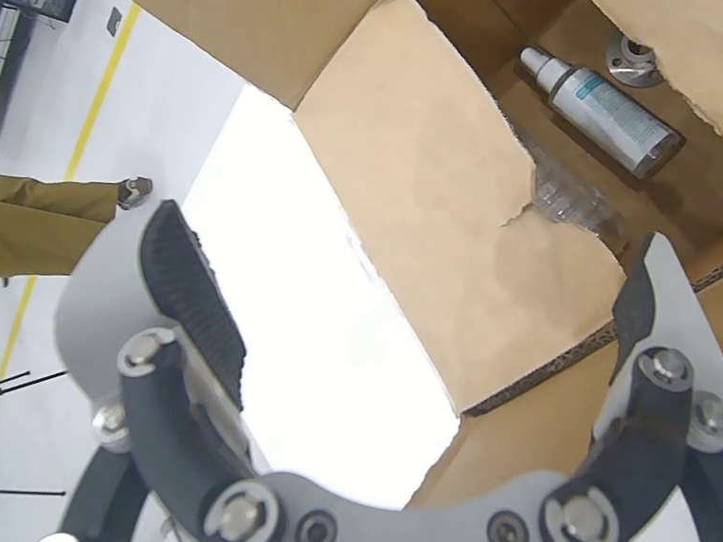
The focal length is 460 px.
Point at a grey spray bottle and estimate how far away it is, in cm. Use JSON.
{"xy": [601, 113], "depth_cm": 33.2}
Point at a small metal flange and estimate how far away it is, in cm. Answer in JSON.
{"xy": [633, 59], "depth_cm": 34.1}
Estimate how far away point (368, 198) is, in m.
0.29
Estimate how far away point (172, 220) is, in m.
0.10
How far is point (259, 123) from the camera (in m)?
0.59
